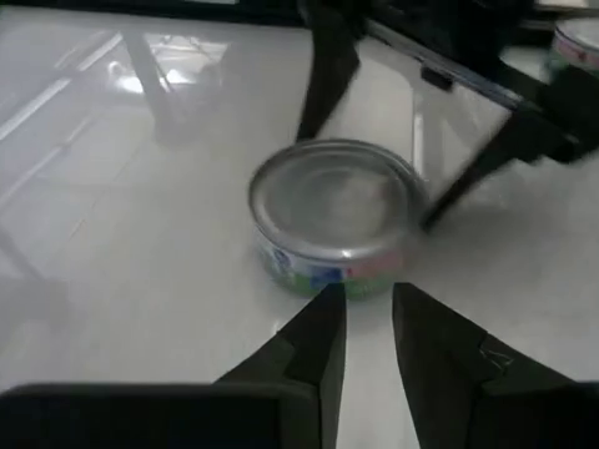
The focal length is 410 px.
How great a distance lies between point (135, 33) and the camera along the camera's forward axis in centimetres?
40.5

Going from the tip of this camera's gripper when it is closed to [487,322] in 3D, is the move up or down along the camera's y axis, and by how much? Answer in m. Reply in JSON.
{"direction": "down", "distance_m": 0.025}

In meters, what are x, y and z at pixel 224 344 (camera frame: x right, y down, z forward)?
(-0.032, 0.052, 0.178)

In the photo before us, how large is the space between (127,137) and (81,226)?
0.083 m

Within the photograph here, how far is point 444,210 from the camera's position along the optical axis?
0.205 m

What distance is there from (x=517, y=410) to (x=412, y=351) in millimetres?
39

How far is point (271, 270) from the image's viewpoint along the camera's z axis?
197 millimetres

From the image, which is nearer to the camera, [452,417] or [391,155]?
[452,417]

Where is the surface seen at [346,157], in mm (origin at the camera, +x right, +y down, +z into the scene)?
(25, -35, 212)

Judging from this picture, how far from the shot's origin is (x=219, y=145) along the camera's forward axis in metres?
0.277

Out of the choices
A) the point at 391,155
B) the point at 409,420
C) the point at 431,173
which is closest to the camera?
the point at 409,420

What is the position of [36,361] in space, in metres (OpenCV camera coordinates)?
(-0.109, 0.057, 0.176)

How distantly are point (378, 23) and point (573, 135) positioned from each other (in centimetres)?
11.4

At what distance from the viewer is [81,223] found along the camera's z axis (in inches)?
9.10

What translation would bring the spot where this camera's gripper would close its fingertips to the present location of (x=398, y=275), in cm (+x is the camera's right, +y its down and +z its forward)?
(3.0, 0.5, 8.7)

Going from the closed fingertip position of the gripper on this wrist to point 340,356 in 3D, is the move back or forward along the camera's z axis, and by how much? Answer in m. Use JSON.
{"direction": "back", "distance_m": 0.036}

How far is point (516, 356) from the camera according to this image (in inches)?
2.48

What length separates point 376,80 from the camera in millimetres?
335

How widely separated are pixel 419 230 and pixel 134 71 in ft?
0.937

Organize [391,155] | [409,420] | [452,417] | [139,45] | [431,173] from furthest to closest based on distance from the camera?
[139,45] > [431,173] > [391,155] > [409,420] > [452,417]

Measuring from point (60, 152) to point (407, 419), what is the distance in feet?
0.862

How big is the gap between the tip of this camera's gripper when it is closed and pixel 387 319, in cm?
8.1

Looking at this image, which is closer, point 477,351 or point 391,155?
point 477,351

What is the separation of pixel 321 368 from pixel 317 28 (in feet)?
0.657

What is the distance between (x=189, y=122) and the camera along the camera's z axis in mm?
297

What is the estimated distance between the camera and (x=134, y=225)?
229 mm

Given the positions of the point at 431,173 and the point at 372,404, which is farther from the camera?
the point at 431,173
